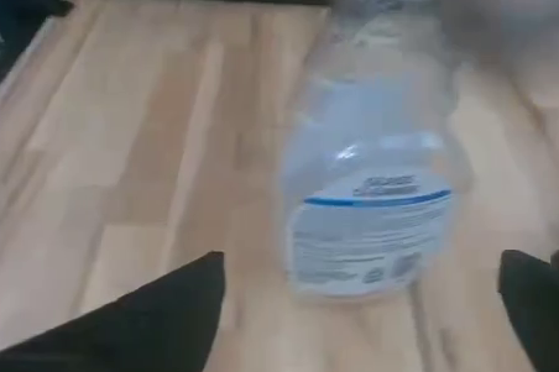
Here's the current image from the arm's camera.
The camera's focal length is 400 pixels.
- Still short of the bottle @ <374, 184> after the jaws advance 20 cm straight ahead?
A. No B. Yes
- A.
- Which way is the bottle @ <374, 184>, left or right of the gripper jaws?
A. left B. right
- B.
